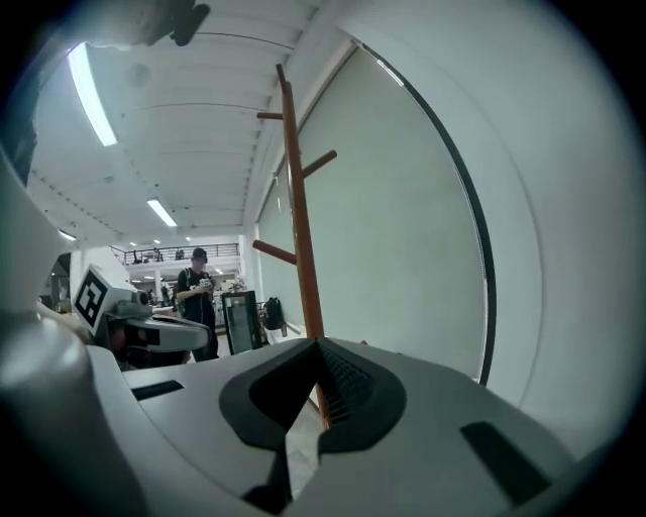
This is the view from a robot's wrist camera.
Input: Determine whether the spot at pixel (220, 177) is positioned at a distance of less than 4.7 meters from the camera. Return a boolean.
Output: true
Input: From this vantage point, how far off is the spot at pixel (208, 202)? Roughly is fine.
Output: 268 centimeters, roughly.
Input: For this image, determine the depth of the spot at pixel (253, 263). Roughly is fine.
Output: About 326 centimeters.
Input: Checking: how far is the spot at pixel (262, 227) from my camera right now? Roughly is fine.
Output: I'd say 282 centimeters.
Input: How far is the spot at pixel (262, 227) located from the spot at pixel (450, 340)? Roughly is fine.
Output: Best guess: 303 centimeters.
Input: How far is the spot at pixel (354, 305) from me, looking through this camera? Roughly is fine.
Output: Around 86 centimeters.
